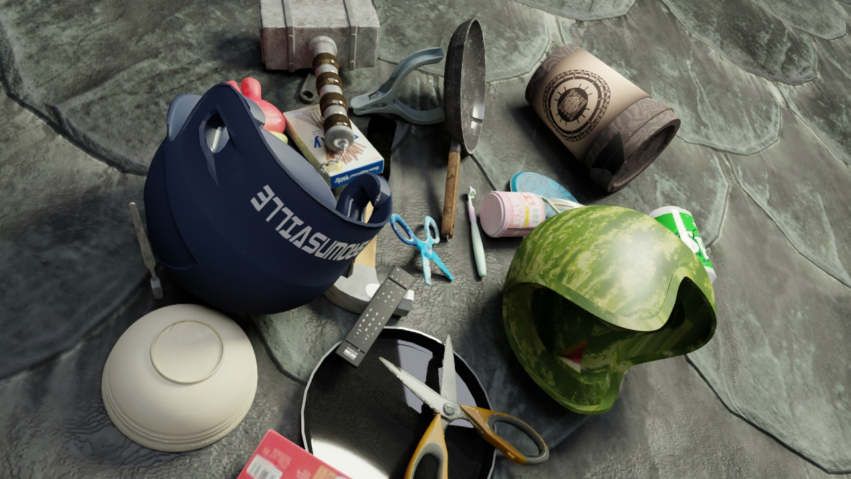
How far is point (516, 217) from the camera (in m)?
0.870
